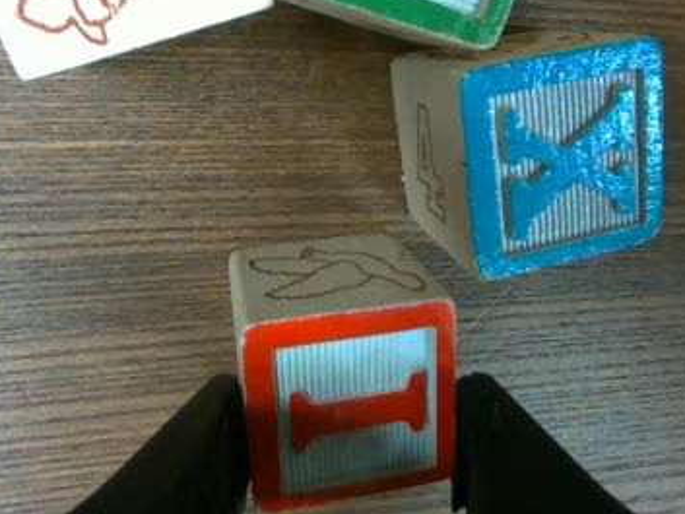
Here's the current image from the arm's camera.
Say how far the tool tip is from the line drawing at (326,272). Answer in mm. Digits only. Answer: 21
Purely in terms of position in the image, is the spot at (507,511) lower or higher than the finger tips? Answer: lower
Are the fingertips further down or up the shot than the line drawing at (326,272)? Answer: down
